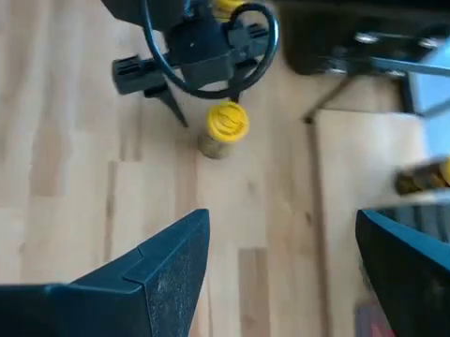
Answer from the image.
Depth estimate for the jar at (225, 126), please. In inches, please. 13.5
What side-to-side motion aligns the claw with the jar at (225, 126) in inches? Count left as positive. +1.7
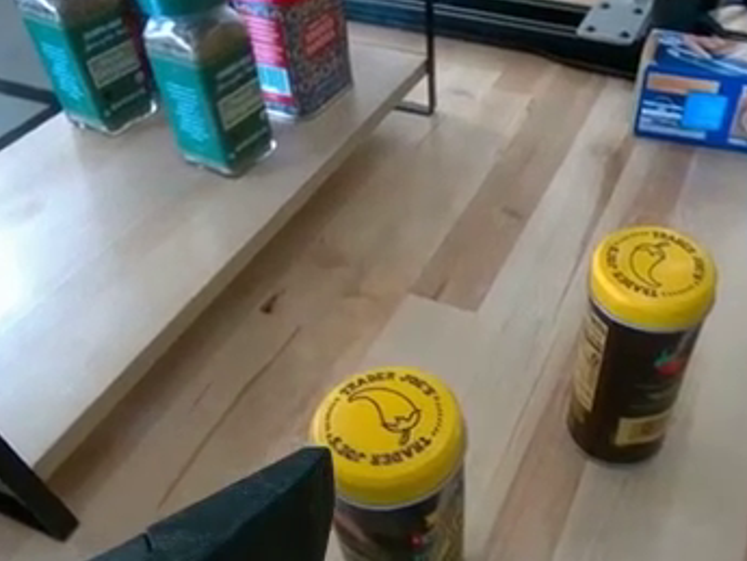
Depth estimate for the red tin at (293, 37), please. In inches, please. 16.7
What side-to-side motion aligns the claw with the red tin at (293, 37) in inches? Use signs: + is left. +4.8
